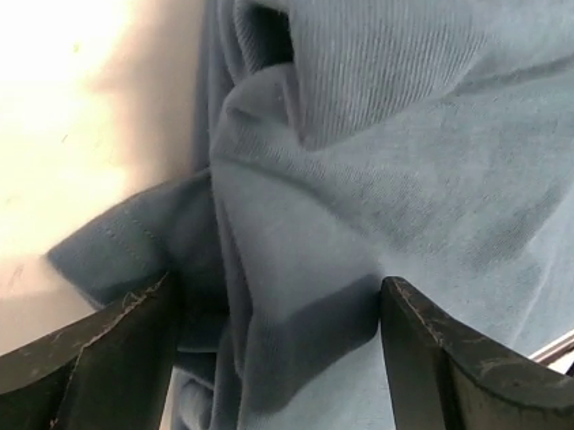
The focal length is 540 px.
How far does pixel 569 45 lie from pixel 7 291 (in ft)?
0.443

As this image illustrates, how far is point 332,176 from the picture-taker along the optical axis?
0.121 meters

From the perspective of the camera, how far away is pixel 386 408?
0.552 feet

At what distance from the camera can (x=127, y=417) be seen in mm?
107

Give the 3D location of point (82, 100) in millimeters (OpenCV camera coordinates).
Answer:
(-43, -24, 113)

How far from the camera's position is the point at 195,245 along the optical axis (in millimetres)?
139

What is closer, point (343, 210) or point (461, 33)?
point (461, 33)

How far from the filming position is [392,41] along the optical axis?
85 mm

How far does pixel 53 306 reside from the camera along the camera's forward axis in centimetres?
13.7

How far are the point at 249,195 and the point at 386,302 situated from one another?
4.7 cm

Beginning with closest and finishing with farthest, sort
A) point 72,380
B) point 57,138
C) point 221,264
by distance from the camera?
1. point 72,380
2. point 57,138
3. point 221,264

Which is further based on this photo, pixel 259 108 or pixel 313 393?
pixel 313 393

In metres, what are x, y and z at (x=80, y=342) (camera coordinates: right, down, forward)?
(-0.037, 0.023, 0.095)

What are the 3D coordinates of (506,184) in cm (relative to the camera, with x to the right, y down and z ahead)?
(6.2, -0.9, 14.9)

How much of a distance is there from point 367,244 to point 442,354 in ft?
0.173

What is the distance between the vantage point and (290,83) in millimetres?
92

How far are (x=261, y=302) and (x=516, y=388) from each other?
0.066 meters

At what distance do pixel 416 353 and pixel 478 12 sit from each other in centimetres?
6.3

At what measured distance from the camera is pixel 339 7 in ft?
0.270

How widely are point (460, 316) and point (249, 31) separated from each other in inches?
4.75

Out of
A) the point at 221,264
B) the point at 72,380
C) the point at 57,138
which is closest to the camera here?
the point at 72,380

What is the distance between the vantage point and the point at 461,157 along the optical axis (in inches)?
5.35

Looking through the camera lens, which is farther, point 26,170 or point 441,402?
point 26,170
